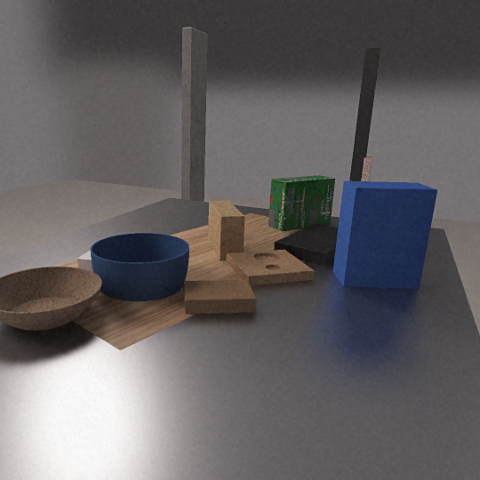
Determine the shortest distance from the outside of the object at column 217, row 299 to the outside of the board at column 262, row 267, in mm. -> 23
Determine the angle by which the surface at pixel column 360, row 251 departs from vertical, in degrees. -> 0
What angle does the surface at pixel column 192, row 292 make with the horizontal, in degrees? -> 0
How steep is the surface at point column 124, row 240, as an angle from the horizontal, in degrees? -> 88
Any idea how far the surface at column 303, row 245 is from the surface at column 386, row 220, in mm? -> 151
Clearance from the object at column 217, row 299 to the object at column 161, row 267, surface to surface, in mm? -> 4
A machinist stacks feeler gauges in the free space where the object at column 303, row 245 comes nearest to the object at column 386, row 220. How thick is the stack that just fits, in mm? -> 24
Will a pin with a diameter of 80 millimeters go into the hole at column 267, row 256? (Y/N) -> N.
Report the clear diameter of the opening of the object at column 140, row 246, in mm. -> 121
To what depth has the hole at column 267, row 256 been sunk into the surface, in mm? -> 6
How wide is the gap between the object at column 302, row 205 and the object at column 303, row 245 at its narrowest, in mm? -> 38
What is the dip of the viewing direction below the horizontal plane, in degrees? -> 17
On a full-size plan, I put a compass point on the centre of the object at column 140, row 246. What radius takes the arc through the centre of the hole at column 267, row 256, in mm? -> 192
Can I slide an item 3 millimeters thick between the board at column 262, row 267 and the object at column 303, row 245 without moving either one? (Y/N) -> Y.
